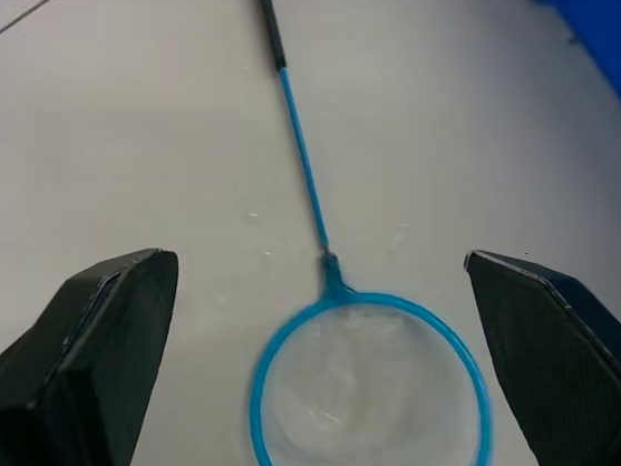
Please report the distance between the lens and pixel (142, 254). Report lengths in mm. A rough figure will do. Format: JSON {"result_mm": 87}
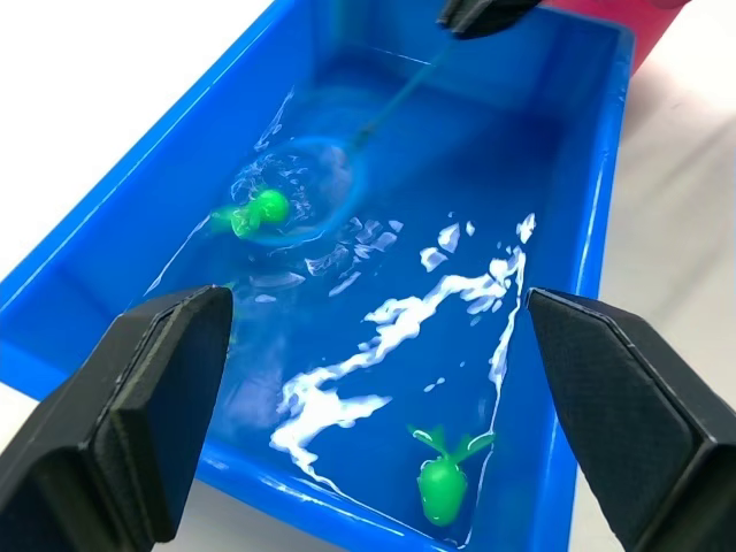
Please report the distance between the lens and pixel (354, 375). Report lengths in mm. A rough figure will do. Format: JSON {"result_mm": 199}
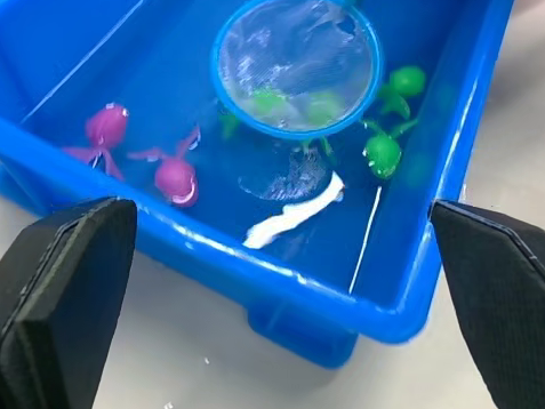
Please report the distance between the lens and pixel (451, 223). Report lengths in mm. A rough figure will do. Format: JSON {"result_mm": 91}
